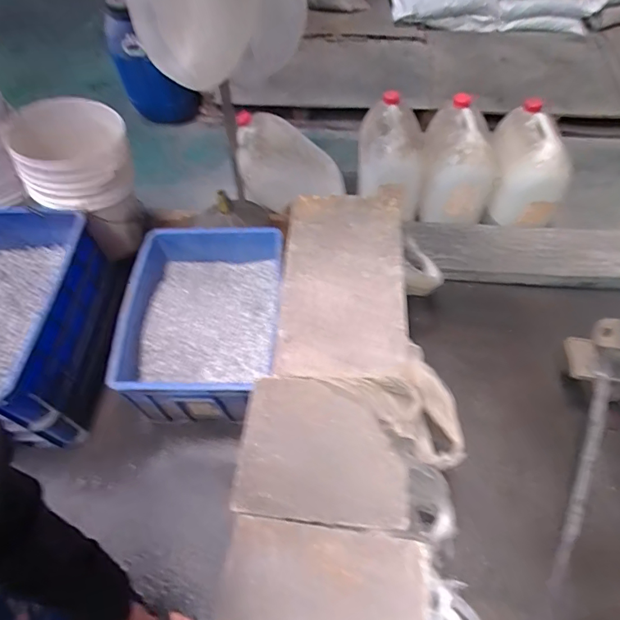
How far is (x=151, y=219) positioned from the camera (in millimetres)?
1629

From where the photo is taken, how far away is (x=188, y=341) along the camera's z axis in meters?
1.290

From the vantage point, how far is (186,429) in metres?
1.296

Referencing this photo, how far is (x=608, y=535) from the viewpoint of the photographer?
1.079 meters

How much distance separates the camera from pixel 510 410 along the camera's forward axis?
131.2cm

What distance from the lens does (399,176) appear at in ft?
5.182

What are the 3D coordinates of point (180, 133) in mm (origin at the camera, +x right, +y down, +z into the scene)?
(-682, -927, 2304)

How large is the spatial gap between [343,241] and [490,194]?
0.685 metres

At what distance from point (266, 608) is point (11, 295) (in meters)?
1.235

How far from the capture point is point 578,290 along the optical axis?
148.7cm

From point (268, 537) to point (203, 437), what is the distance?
53.5 cm

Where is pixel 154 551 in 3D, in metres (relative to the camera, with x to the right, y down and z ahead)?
(-0.404, 0.628, 1.139)

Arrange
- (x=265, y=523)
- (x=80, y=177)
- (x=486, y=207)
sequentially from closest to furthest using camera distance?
(x=265, y=523) → (x=80, y=177) → (x=486, y=207)

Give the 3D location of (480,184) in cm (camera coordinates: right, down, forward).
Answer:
(60.8, -44.8, 156.1)

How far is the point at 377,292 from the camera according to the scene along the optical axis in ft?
3.700

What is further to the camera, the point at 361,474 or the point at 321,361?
the point at 321,361

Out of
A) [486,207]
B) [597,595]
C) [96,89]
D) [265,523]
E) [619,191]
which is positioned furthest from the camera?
[96,89]

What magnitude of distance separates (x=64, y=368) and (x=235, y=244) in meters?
0.626

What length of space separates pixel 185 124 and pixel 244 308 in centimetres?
152.0

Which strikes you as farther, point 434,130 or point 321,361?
point 434,130

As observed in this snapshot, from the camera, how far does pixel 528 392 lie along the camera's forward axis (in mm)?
1328

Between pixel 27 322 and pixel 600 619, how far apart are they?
1758 mm
